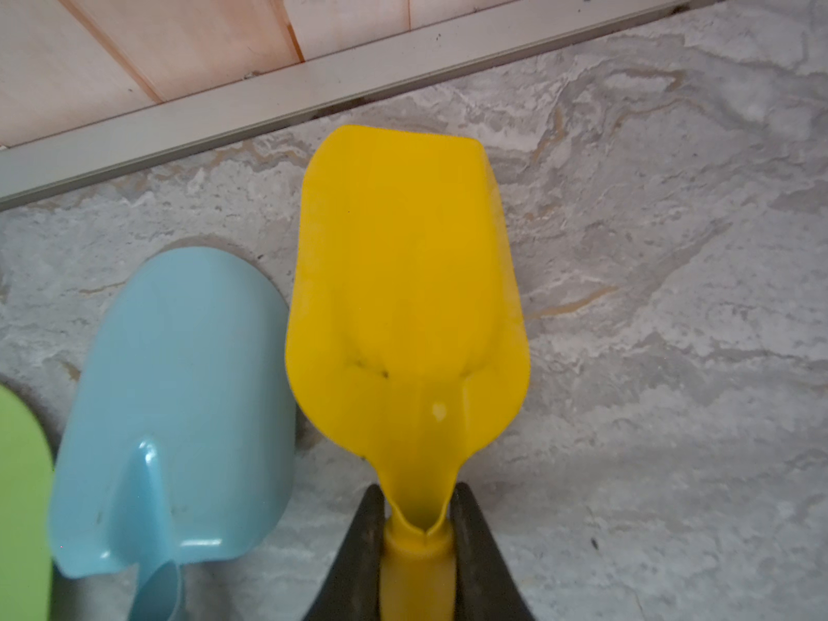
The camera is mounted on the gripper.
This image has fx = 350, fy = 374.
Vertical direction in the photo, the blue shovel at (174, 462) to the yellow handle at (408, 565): down.
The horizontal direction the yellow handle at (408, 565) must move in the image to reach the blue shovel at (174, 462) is left.
